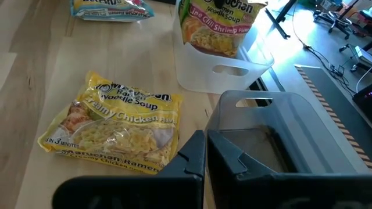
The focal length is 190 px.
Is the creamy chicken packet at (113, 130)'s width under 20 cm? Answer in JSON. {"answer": true}
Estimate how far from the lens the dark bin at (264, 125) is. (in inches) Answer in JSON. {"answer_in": 12}
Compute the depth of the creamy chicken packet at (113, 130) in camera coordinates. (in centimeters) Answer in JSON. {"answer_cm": 19}
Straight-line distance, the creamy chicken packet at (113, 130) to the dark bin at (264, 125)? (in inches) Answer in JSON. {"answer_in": 9}
